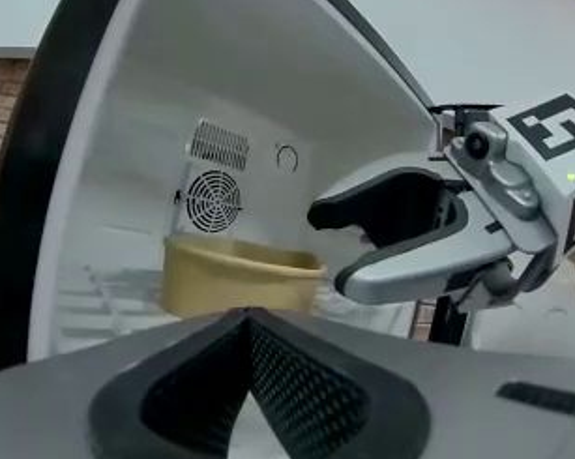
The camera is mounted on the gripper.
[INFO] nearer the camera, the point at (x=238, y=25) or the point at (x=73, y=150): the point at (x=73, y=150)
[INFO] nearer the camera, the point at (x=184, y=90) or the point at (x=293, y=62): the point at (x=293, y=62)
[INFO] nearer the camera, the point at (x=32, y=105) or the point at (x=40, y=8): the point at (x=32, y=105)
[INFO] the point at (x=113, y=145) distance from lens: 25.7 cm
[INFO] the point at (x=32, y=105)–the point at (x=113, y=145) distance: 22.1 cm
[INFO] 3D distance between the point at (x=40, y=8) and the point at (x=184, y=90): 98.8 cm
